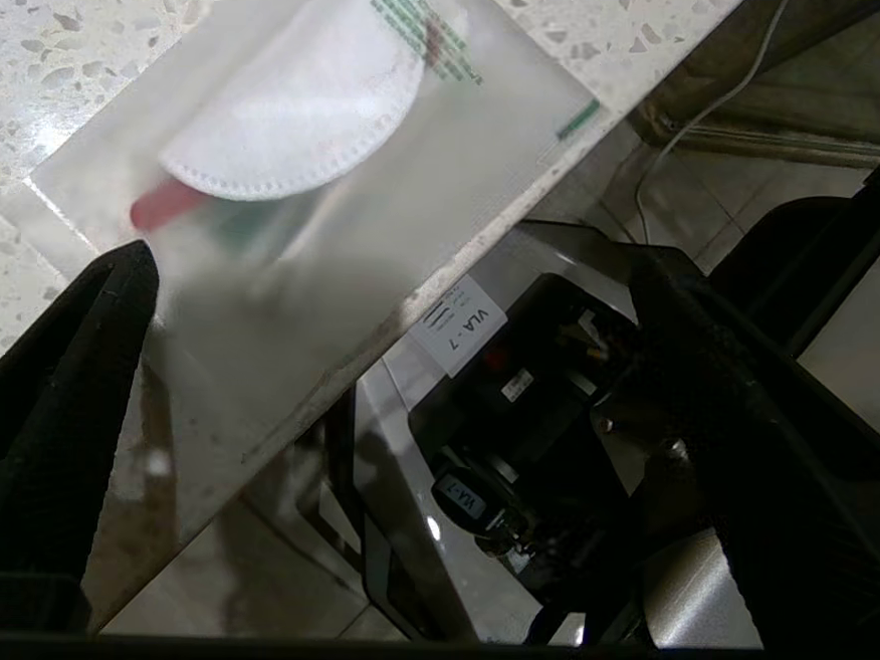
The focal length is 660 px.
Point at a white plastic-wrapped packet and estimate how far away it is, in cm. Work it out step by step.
Pixel: (340, 126)
Endpoints: (158, 303), (496, 5)
Size in pixels = sqrt((496 - 158)^2 + (303 - 5)^2) = 451 px
True size ≈ 9.8 cm
Depth = focal length * true size / size in pixels = 660 * 9.8 / 451 = 14.3 cm
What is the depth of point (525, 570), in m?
0.758
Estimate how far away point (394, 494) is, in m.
0.739
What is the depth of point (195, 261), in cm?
13.0
